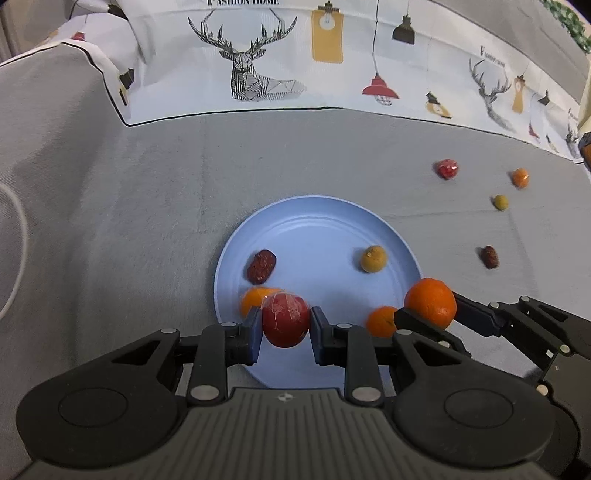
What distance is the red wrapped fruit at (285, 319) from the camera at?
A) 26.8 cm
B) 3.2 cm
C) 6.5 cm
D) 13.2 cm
D
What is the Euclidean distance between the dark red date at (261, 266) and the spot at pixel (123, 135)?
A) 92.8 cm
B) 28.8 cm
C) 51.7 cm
B
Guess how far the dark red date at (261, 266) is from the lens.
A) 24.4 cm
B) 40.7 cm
A
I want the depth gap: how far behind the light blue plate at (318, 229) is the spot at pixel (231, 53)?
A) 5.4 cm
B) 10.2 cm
B
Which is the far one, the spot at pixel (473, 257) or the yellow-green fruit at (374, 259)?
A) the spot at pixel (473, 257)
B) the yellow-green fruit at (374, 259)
A
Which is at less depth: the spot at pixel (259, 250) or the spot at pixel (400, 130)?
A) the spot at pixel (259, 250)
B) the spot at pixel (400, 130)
A
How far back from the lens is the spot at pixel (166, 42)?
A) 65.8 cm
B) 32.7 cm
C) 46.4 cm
B
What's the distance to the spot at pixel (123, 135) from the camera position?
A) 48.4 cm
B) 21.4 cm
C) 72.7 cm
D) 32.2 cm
D
